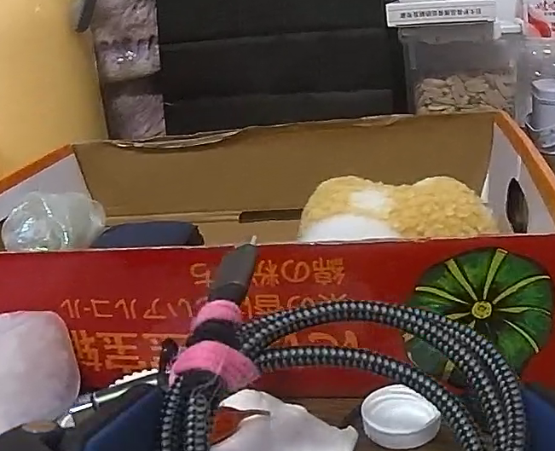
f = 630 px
(1) Depth to the spot at (x=6, y=366), please. Use cm.
Solution: 21.6
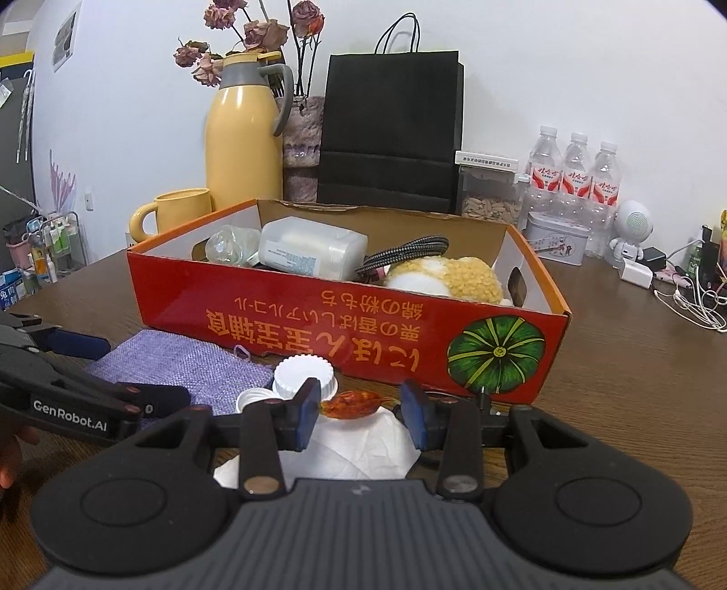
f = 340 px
(2) Depth to the spot at (x=550, y=331), please. Use cm.
Solution: 17.2
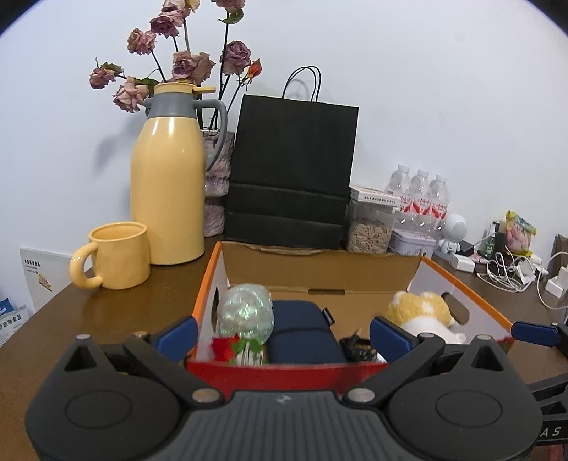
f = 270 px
(3) Depth to the spot at (x=443, y=222), please. Use cm.
Solution: 63.4
